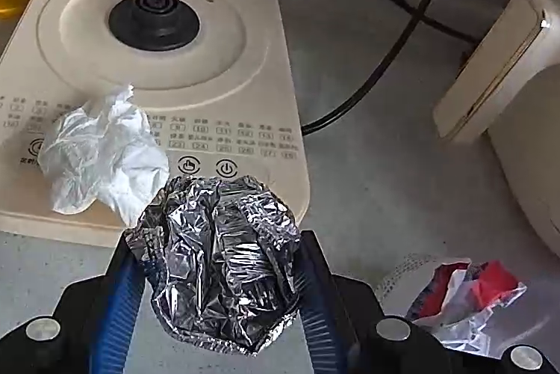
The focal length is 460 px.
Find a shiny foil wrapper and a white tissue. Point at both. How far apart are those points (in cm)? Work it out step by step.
Shiny foil wrapper: pixel (213, 244), depth ≈ 11.5 cm
White tissue: pixel (101, 153), depth ≈ 18.0 cm
Difference across the image ≈ 4.9 cm
Depth difference = 18.0 - 11.5 = 6.5 cm
Total distance = sqrt(difference across the image^2 + depth difference^2) = sqrt(4.9^2 + 6.5^2) = 8.1 cm
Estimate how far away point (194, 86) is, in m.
0.247
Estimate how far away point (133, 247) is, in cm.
11.4
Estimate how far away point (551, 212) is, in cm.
23.0
